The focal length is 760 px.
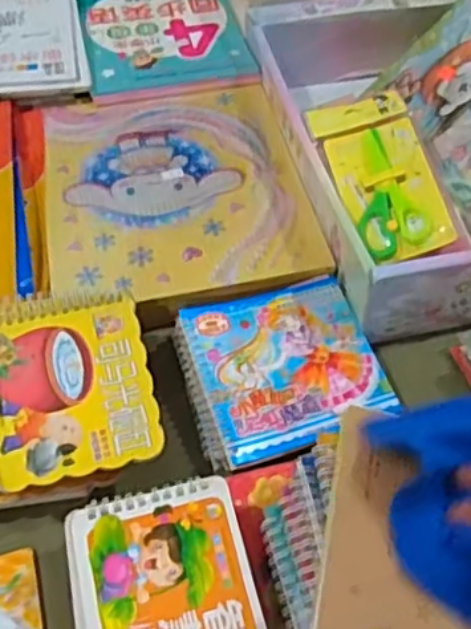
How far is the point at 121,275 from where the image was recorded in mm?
663

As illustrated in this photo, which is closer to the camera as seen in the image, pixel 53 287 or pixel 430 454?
pixel 430 454

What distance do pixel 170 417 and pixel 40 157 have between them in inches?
12.06

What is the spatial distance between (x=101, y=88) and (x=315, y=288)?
0.341 meters

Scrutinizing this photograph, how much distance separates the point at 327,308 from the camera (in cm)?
64.9

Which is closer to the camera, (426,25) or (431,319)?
(431,319)

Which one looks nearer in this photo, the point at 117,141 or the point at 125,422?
the point at 125,422

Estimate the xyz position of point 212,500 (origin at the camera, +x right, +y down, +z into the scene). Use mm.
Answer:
(-15, 125, 510)

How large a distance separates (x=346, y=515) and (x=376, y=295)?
7.93 inches

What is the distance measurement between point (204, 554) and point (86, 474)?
0.103 meters

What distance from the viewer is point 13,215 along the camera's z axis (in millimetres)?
685

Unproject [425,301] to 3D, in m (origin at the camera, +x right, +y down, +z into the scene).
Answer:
(0.160, -0.011, 0.633)

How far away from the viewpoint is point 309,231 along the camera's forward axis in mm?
691

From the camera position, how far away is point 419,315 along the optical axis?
0.643 meters

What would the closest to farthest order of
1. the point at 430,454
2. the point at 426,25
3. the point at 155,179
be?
1. the point at 430,454
2. the point at 155,179
3. the point at 426,25

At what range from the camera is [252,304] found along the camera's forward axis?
0.647 m

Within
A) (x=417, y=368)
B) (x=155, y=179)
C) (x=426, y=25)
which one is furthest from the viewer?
(x=426, y=25)

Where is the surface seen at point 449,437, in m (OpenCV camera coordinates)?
(0.140, 0.080, 0.492)

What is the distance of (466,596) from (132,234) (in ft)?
1.364

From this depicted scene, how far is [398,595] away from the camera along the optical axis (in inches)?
17.27

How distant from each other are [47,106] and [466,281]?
47.3 centimetres

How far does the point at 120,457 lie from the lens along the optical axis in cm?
54.1

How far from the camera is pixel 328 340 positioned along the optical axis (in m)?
0.633
